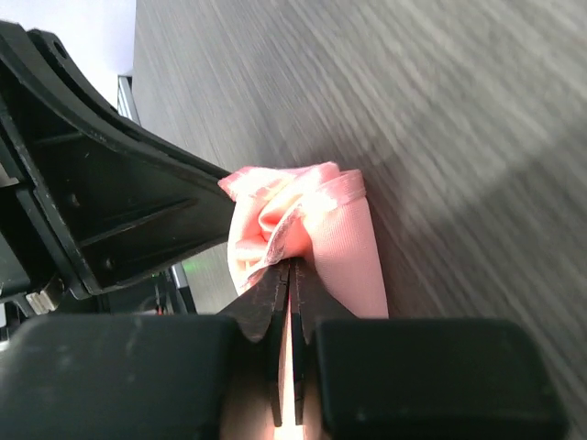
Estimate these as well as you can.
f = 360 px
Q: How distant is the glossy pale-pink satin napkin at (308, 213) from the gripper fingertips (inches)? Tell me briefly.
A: 1.7 in from the fingertips.
